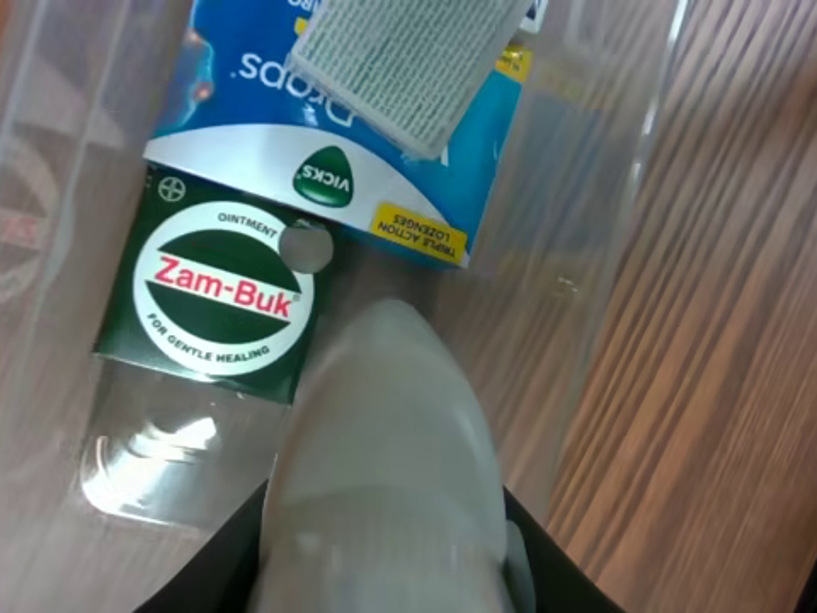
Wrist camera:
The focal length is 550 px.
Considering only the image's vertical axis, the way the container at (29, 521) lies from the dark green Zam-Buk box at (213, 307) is down.
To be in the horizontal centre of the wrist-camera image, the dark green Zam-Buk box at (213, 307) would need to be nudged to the right.
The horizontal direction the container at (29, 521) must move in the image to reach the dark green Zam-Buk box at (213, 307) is right.
